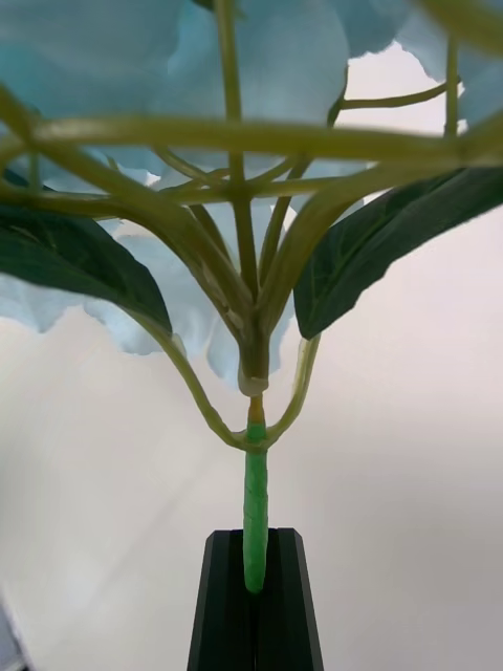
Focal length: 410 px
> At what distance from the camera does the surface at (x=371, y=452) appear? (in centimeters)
27.5 centimetres.
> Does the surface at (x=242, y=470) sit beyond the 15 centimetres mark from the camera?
Yes.
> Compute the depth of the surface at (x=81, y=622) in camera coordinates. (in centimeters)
38.0 centimetres.
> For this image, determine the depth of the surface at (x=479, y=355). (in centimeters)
25.3 centimetres.
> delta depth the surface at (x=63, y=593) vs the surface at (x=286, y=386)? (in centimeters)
8.5 centimetres.
